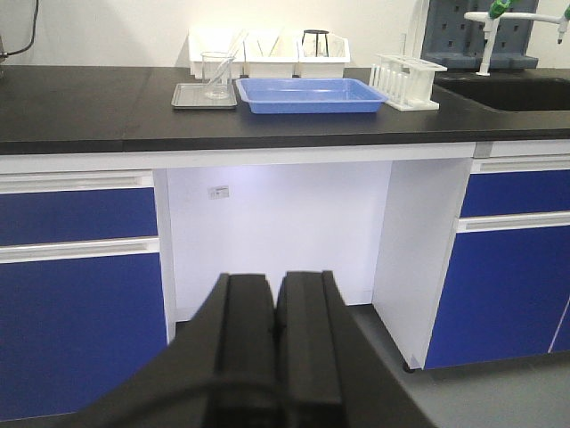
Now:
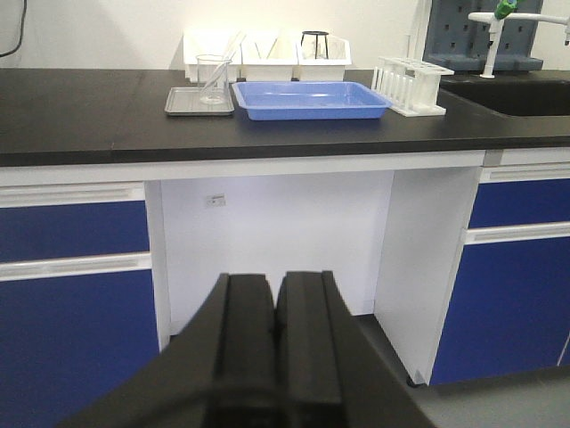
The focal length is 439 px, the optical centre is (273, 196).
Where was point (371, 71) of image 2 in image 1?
[369, 69]
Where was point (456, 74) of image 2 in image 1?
[453, 72]
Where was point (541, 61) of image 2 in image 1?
[536, 60]
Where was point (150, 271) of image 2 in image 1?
[157, 254]
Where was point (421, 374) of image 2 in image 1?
[416, 359]
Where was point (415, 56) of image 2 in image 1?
[413, 54]
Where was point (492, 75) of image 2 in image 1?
[487, 73]
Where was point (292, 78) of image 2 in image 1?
[293, 75]
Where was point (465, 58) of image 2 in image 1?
[462, 56]
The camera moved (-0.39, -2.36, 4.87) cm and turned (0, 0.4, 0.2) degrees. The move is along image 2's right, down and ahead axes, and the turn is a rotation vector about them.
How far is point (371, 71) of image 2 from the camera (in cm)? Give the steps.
Same point in image 1: (369, 69)
Lens distortion: small
Without the rotation = (369, 69) rotated by (0, -0.4, -0.2) degrees = (365, 69)
Shift in x = 365 - 371 = -6 px, too small to triangulate
Estimated depth ~ 150.1 cm
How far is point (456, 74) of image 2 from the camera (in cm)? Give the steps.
Same point in image 1: (453, 72)
Lens distortion: small
Without the rotation = (453, 72) rotated by (0, -0.4, -0.2) degrees = (449, 72)
Shift in x = 449 - 456 = -7 px, too small to triangulate
Estimated depth ~ 145.2 cm
